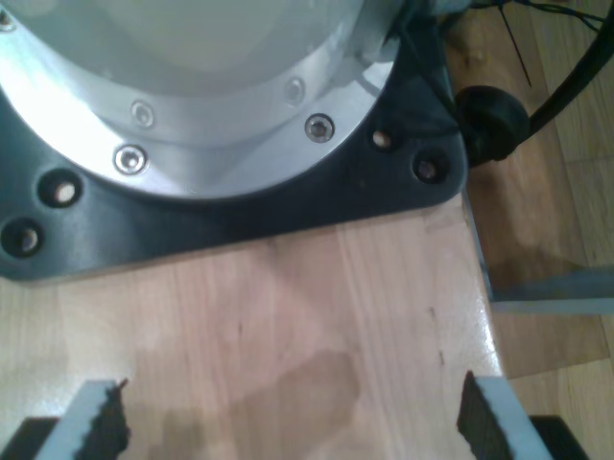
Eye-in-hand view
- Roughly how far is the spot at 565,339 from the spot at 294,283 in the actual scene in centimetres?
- 84.6 cm
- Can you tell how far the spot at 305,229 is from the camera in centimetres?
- 17.2 cm
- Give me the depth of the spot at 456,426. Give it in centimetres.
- 18.2 cm
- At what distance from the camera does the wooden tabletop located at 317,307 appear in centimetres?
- 18.2 cm
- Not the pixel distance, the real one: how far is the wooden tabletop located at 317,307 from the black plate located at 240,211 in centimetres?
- 4.2 cm
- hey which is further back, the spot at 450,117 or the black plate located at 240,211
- the spot at 450,117
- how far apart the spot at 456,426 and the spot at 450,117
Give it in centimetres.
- 9.7 cm
